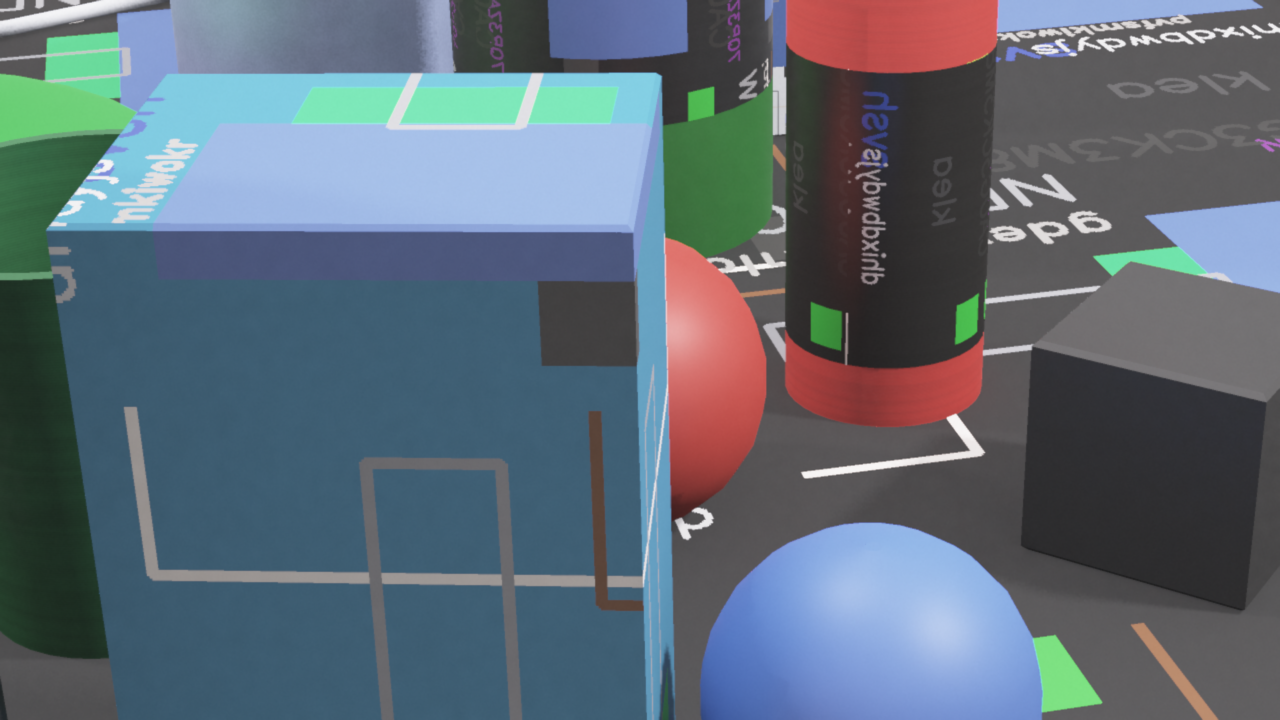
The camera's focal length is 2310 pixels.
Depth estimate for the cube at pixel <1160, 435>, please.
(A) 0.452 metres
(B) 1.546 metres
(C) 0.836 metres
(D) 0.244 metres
A
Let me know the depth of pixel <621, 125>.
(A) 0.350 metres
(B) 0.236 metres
A
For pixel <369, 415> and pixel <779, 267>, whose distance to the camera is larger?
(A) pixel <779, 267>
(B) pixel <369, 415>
A
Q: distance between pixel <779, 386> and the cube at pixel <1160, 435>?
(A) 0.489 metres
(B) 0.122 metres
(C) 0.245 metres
B
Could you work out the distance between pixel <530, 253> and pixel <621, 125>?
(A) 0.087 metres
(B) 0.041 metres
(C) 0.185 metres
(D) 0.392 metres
B
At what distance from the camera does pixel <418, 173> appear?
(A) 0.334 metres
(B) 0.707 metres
A
